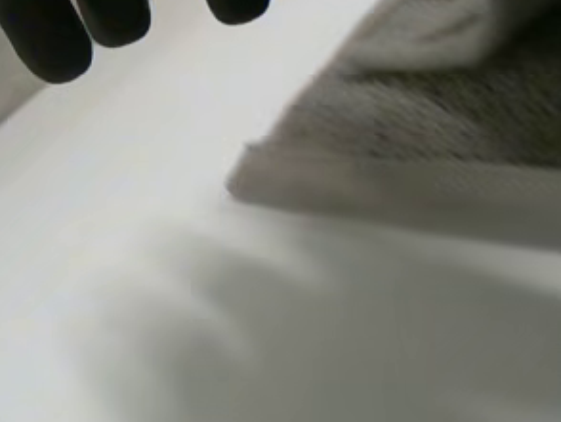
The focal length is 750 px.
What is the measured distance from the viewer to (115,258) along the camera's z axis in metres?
0.305

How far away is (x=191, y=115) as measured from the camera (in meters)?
0.368

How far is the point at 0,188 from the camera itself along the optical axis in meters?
0.448

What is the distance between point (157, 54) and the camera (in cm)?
47.8

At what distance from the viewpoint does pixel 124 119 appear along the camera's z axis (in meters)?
0.420

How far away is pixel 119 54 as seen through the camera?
53.0 centimetres

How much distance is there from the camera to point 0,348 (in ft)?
0.991

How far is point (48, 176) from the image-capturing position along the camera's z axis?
417 mm

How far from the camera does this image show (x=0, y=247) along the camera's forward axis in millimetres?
376
